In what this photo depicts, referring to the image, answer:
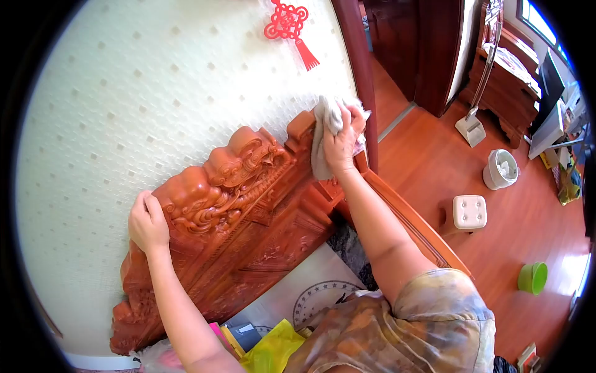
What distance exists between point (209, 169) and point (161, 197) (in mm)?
92

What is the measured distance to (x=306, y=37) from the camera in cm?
25.9

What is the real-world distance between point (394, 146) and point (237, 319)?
1.63 meters

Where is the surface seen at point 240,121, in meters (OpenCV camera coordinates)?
(-0.128, -0.136, 0.327)

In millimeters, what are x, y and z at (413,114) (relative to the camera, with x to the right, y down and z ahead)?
(911, -689, 1369)

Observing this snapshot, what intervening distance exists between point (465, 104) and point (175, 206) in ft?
7.48

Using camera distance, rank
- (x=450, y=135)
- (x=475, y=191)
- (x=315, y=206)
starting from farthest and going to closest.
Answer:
(x=450, y=135)
(x=475, y=191)
(x=315, y=206)

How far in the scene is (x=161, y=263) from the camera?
20.4 centimetres

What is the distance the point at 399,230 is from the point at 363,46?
402mm

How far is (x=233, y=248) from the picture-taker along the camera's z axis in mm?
431

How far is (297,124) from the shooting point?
1.097 feet

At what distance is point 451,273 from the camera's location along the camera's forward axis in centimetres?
17.3

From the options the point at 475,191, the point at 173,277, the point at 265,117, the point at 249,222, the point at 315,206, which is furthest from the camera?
the point at 475,191

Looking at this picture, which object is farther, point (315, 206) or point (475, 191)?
point (475, 191)

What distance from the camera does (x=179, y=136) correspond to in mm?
259

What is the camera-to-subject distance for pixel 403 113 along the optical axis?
1.39 metres

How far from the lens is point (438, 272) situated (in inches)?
7.25

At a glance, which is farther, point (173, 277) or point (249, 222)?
point (249, 222)

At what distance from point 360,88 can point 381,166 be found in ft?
2.99

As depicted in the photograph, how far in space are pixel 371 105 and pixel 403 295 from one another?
532mm

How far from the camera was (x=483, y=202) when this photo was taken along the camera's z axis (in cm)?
81.2

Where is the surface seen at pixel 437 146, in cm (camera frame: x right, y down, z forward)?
(100.3, -37.1, 120.8)

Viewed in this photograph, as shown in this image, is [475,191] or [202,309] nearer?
[202,309]
